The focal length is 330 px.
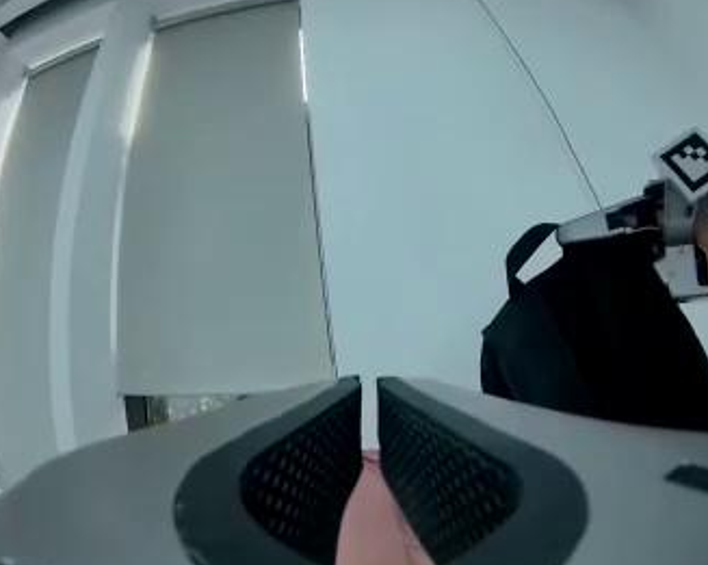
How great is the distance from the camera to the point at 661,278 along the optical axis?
25.0 centimetres

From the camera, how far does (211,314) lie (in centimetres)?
103.2

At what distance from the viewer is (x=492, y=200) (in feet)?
2.707

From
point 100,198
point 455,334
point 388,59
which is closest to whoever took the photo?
point 455,334

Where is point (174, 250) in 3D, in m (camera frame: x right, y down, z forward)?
(-0.626, -0.094, 1.061)

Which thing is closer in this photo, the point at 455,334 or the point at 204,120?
the point at 455,334

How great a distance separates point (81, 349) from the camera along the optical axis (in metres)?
0.898

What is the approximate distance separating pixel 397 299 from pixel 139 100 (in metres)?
1.382

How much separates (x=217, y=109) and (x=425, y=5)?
912mm

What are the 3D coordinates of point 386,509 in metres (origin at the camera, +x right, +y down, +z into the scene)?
(0.064, 0.490, 0.656)

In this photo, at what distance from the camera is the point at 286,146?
1.080 metres

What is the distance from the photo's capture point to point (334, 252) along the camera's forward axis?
0.818 meters

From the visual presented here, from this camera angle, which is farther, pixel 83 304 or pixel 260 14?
pixel 260 14

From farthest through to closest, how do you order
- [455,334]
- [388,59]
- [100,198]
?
1. [100,198]
2. [388,59]
3. [455,334]

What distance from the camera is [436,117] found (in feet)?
2.814

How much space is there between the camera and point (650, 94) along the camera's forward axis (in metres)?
0.837

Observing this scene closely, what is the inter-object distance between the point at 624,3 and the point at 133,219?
239.8 cm

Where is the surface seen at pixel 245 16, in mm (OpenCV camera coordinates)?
(-534, -1226, 1172)

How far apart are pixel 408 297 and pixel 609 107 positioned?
0.971 m

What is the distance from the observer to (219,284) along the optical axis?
3.413ft

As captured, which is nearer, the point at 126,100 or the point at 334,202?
the point at 334,202

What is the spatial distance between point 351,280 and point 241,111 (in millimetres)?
833

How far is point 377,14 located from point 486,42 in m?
0.410
